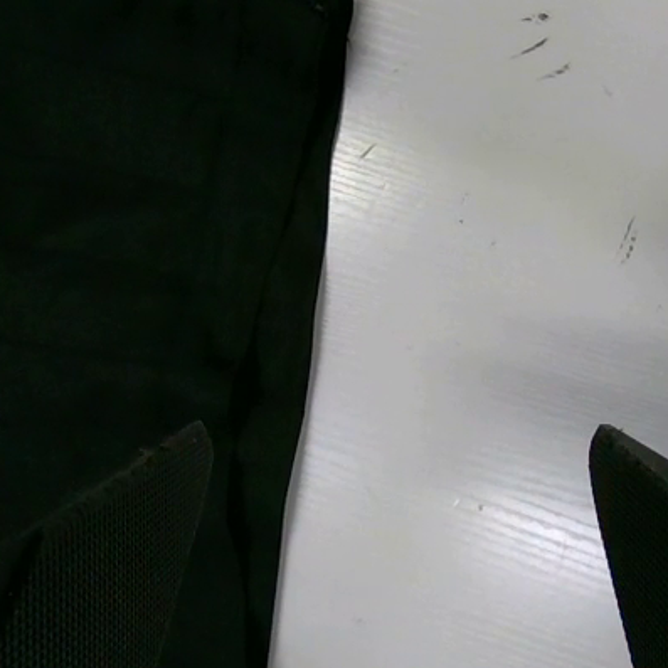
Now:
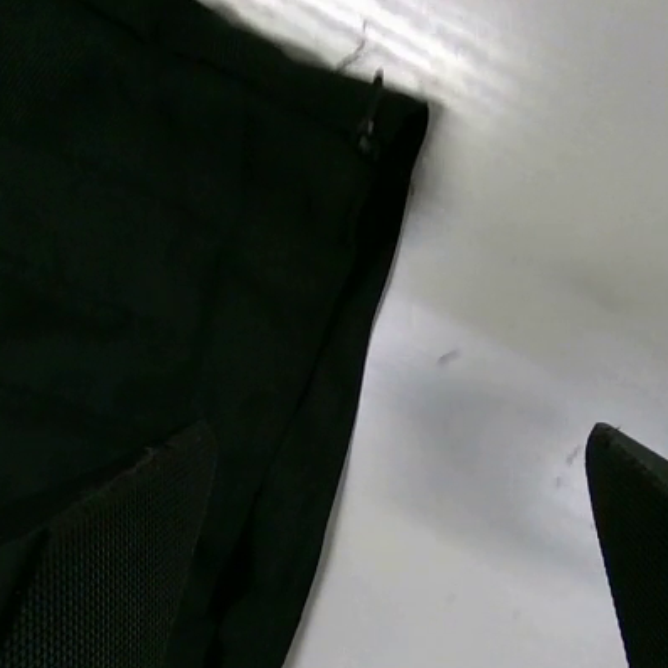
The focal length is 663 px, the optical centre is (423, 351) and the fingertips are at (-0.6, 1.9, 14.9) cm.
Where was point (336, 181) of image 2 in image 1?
[303, 39]
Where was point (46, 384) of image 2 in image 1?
[85, 251]
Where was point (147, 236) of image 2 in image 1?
[163, 116]
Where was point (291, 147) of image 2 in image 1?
[271, 23]
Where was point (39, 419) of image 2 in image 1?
[80, 282]
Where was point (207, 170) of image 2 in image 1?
[211, 55]
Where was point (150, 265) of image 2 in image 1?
[166, 138]
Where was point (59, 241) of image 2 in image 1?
[93, 135]
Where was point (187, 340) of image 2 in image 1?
[197, 192]
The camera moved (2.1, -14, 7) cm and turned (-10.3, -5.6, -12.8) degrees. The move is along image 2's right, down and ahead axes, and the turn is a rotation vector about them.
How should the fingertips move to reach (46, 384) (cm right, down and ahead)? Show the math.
Match in image 1: (85, 251)
Lens distortion: small
With the camera's turn undone = (85, 251) rotated by (10.3, 5.6, 12.8) degrees = (191, 65)
Parallax in y = 65 - 384 = -319 px
Pixels from centre = 65 - 351 = -286 px
Depth = (focal length * move down - pixels from centre * move ahead) / parallax = (663 * (-14) - (-286) * 7) / (-319) = (-9282 - (-2002)) / (-319) = -7280 / (-319) = 22.8 cm
Right of the camera = (x - centre x) * depth / focal length = (46 - 423) * 22.8 / 663 = -13.0 cm
Down from the camera = (y - centre y) * depth / focal length = (384 - 351) * 22.8 / 663 = 1.1 cm
From the fingertips = (right, down, depth) - fingertips = (-13.0, 1.1, 22.8) - (-0.6, 1.9, 14.9) = (-12.4, -0.8, 7.9) cm
Between the fingers? no
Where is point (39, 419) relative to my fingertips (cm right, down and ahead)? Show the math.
Match in image 1: (80, 282)
Lens distortion: small
With the camera's turn undone = (80, 282) rotated by (10.3, 5.6, 12.8) degrees = (182, 96)
Parallax in y = 96 - 419 = -323 px
Pixels from centre = 96 - 351 = -255 px
Depth = (focal length * move down - pixels from centre * move ahead) / parallax = (663 * (-14) - (-255) * 7) / (-323) = (-9282 - (-1785)) / (-323) = -7497 / (-323) = 23.2 cm
Right of the camera ≈ -13.6 cm
Down from the camera ≈ 2.4 cm
From the fingertips = (right, down, depth) - fingertips = (-13.6, 2.4, 23.2) - (-0.6, 1.9, 14.9) = (-13.0, 0.5, 8.3) cm
Between the fingers? no
